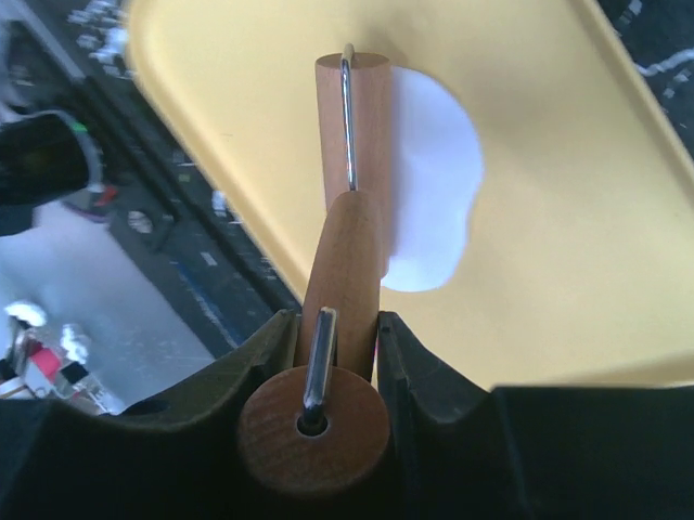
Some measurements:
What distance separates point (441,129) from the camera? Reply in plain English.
The picture puts point (441,129) at a depth of 206 mm.
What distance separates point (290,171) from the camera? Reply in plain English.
In camera coordinates, point (290,171) has a depth of 275 mm.
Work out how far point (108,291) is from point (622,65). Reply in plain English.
The actual distance between point (108,291) and point (622,65) is close to 518 mm.
